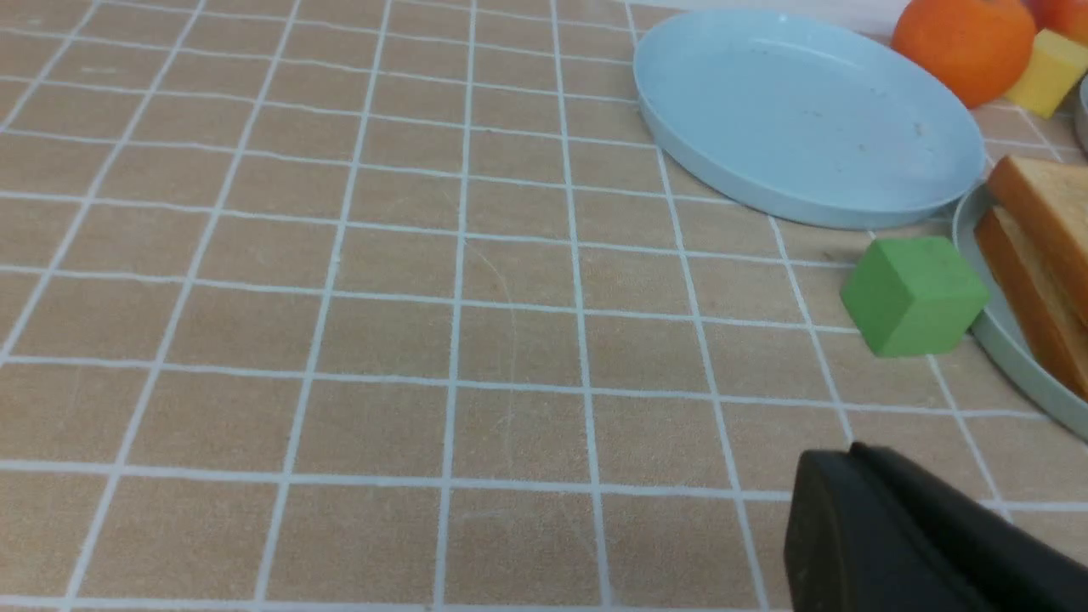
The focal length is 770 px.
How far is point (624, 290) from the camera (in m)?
0.313
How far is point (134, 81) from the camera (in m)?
0.357
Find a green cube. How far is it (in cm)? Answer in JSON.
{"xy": [914, 292], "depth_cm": 28.7}
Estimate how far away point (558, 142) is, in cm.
37.7
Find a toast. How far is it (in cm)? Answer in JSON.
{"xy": [1033, 256], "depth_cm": 33.3}
